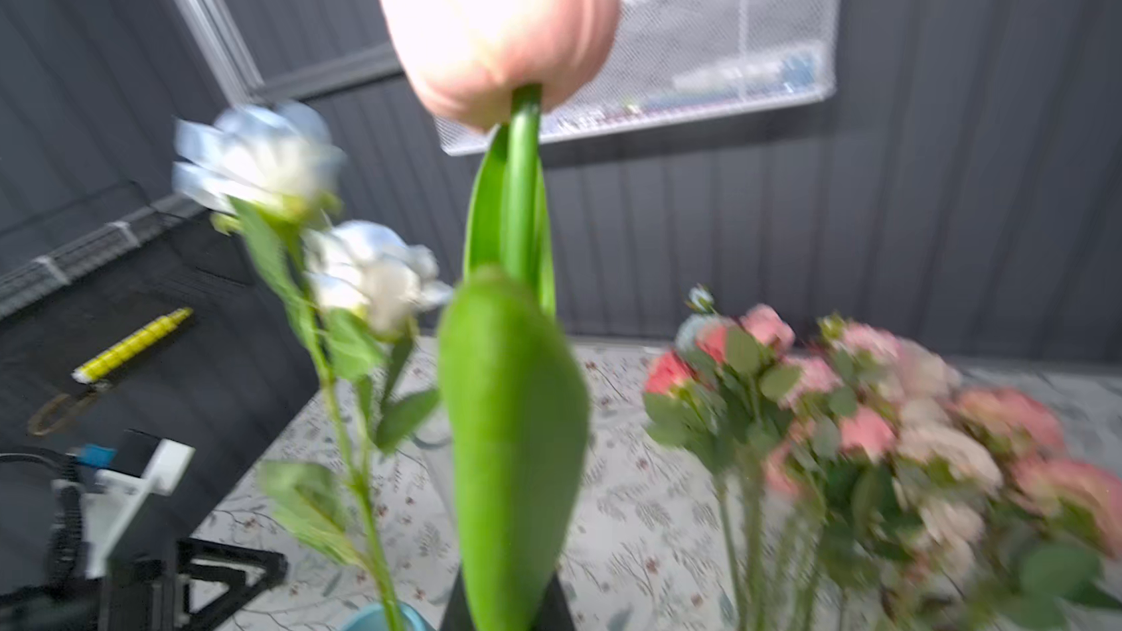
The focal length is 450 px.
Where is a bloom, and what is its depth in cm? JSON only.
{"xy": [495, 15], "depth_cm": 6.4}
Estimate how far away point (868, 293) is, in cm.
56.2
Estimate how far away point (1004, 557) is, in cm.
35.8
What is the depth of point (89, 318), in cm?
58.0
